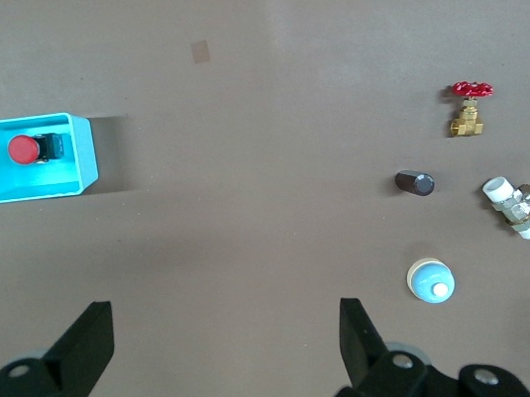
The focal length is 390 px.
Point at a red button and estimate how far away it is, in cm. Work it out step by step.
Pixel: (24, 149)
Edges: (8, 149), (39, 149)
Apparent span = 39 - 8 = 31 px
Real span ≈ 3.9 cm
Depth = focal length · real span / apparent span = 390 · 3.9 / 31 = 49.1 cm
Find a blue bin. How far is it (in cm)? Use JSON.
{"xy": [2, 179], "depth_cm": 54.9}
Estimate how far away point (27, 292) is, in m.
0.597
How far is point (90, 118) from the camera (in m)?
0.562
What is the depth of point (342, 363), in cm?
60.4
